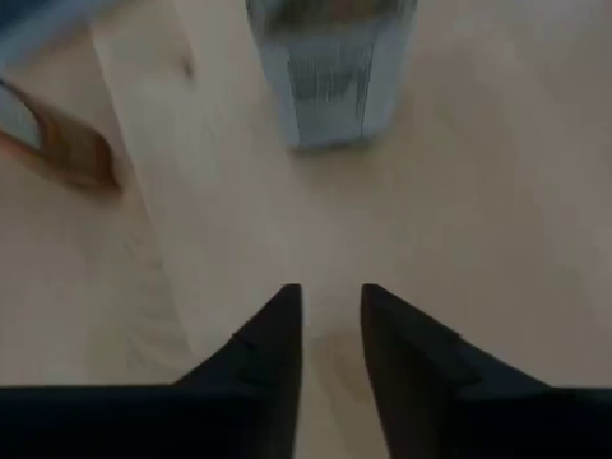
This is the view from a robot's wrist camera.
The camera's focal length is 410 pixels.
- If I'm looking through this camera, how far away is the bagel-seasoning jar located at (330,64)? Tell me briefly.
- From the viewpoint of this photo, the bagel-seasoning jar located at (330,64) is 11.9 centimeters away.
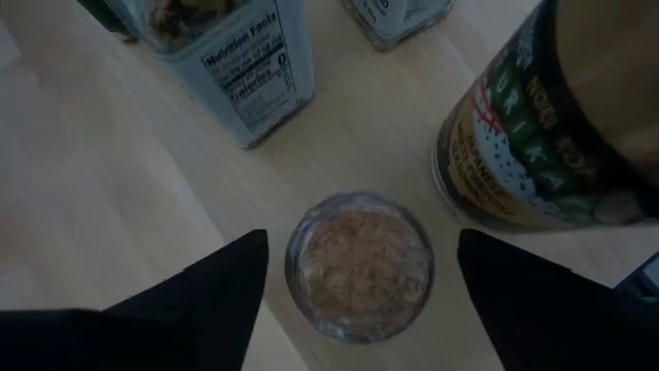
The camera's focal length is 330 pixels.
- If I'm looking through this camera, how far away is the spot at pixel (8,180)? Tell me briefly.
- From the viewpoint of this photo, the spot at pixel (8,180) is 29.7 centimeters away.
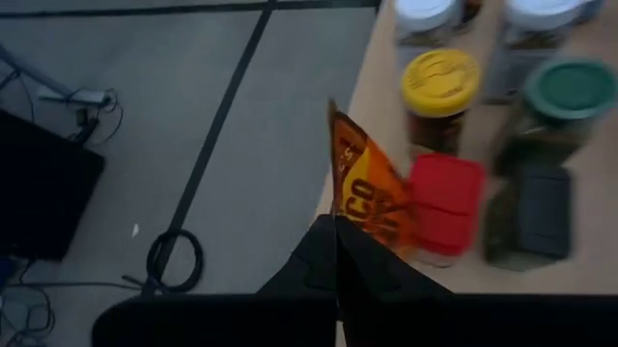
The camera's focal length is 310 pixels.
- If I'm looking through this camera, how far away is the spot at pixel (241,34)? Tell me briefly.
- From the viewpoint of this photo, the spot at pixel (241,34) is 183.7 centimeters away.
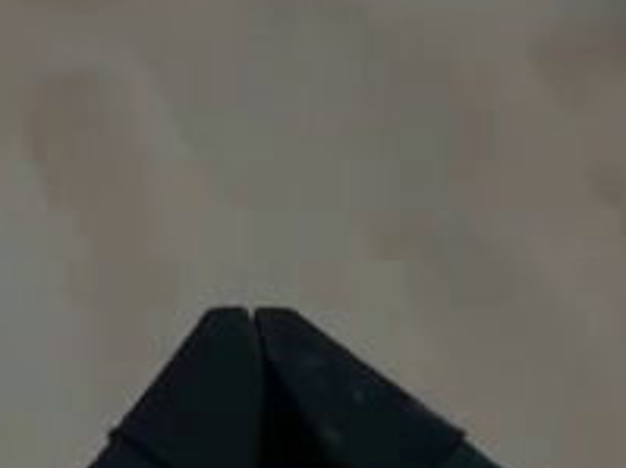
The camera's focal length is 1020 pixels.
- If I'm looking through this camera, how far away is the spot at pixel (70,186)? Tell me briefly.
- From the viewpoint of this photo, the spot at pixel (70,186) is 31.6 centimeters away.
